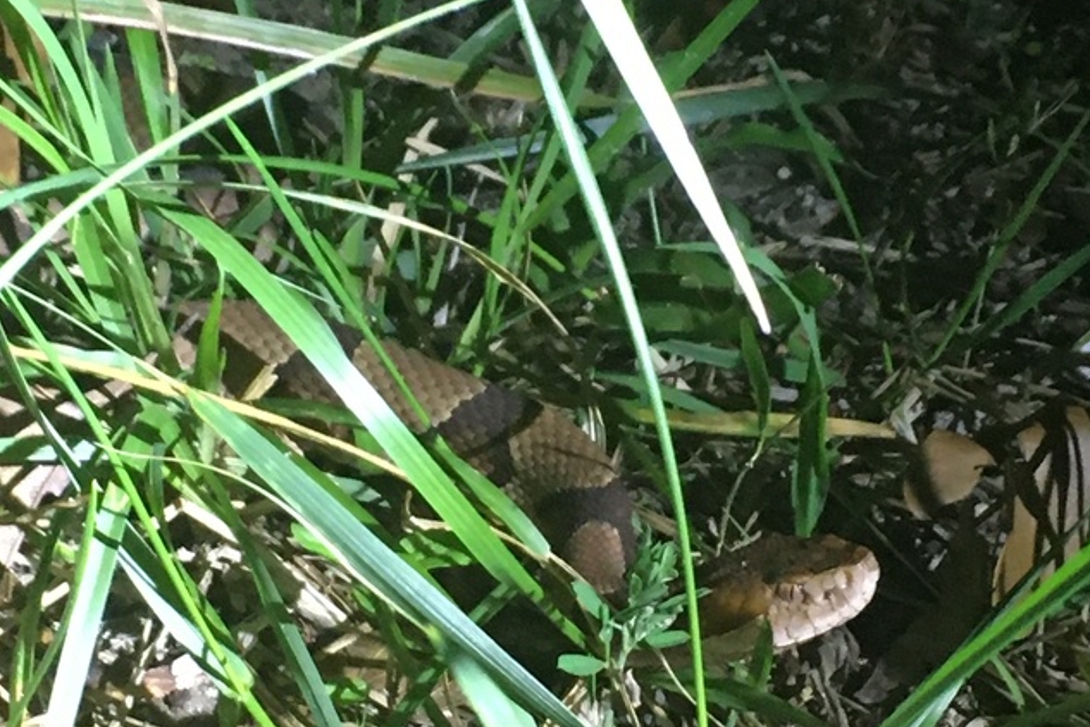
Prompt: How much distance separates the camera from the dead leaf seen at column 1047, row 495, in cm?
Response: About 53.9 centimeters.

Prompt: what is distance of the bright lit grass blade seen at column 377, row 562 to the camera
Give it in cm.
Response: About 37.9 centimeters.

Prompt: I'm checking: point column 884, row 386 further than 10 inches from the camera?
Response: Yes.

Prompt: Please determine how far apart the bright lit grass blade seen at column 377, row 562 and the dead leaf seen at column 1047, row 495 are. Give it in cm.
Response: About 27.9 centimeters.

